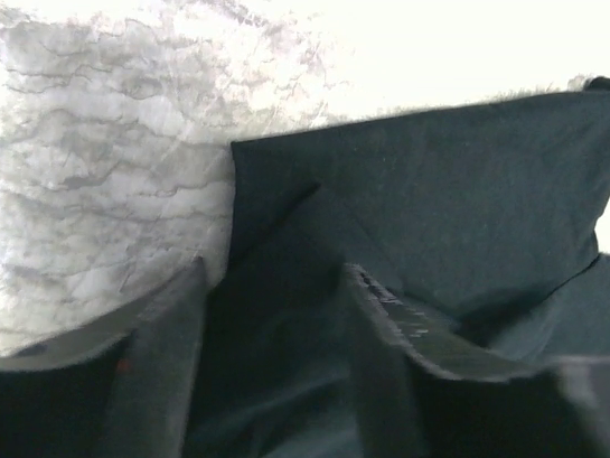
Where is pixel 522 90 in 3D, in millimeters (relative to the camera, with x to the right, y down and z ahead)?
(99, -63, 200)

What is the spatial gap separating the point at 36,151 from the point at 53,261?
0.03 m

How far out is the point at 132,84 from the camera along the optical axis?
12.5 cm

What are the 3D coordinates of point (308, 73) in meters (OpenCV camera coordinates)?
(0.001, -0.053, 0.149)

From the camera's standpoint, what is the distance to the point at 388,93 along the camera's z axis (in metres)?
0.17

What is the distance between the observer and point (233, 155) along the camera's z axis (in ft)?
0.47

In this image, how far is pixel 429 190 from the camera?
0.19m

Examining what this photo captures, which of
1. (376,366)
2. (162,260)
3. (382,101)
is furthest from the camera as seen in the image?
(382,101)

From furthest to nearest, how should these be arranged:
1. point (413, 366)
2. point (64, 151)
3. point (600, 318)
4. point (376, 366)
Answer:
point (600, 318) → point (64, 151) → point (376, 366) → point (413, 366)

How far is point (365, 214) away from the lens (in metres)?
0.18

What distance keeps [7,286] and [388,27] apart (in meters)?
0.15

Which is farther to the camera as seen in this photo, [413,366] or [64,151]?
[64,151]

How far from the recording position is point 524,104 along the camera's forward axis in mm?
196

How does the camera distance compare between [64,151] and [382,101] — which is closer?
[64,151]

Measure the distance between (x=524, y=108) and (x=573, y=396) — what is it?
0.19m

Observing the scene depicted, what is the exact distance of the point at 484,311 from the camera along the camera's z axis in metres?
0.23

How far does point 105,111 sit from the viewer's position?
12.4 cm

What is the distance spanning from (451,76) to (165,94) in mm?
115

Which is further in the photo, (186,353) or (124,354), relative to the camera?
(186,353)

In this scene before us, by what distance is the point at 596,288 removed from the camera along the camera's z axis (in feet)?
0.92

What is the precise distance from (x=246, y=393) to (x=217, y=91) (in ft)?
0.35

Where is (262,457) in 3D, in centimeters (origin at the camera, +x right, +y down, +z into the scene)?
(-1.7, 8.9, 17.1)

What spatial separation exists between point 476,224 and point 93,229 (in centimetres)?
16.6
